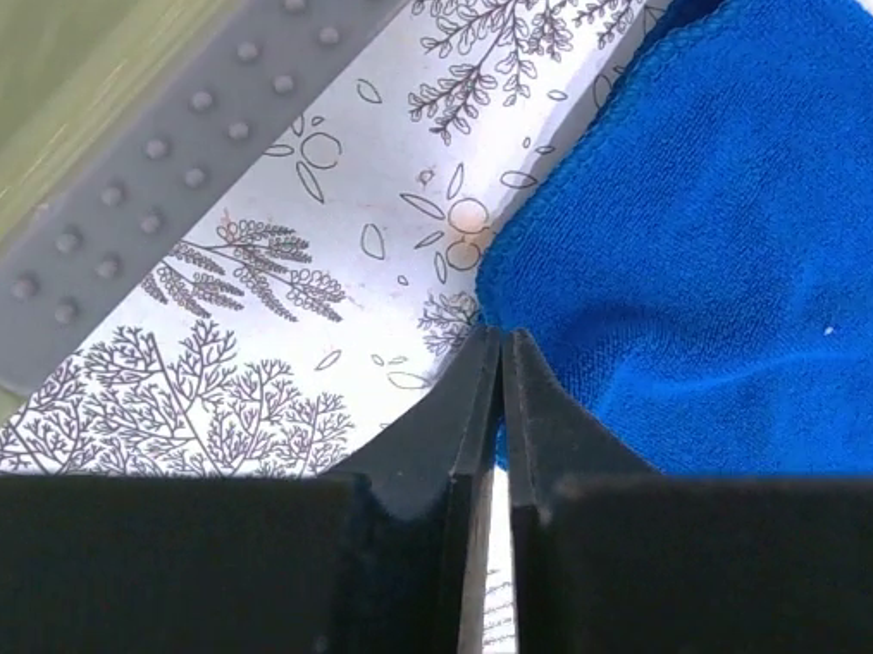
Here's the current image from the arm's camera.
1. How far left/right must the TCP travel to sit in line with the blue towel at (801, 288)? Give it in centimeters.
Right 8.2 centimeters.
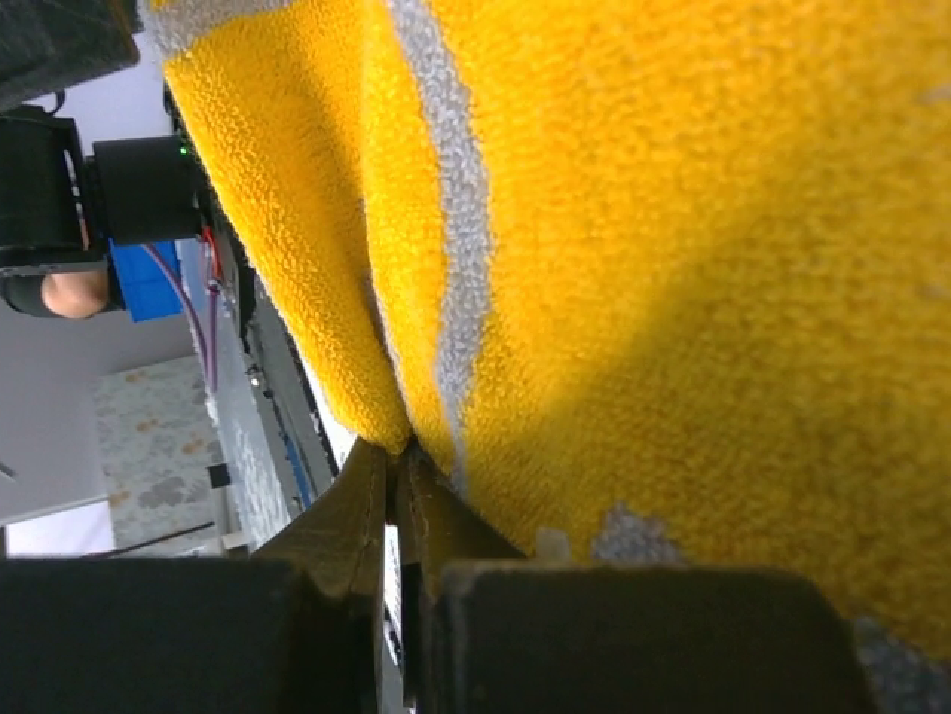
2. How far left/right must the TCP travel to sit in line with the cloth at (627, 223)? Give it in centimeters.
Right 2.9 centimeters.
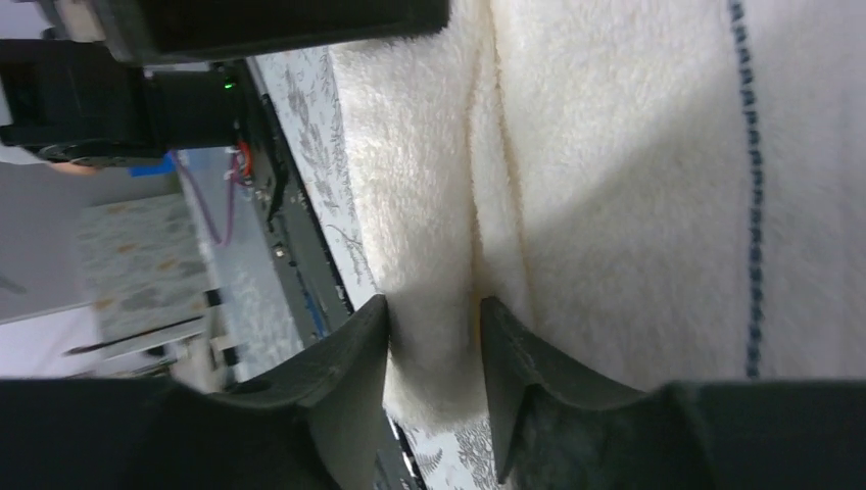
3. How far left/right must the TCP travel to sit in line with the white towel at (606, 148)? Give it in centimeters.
Right 4.2 centimeters.
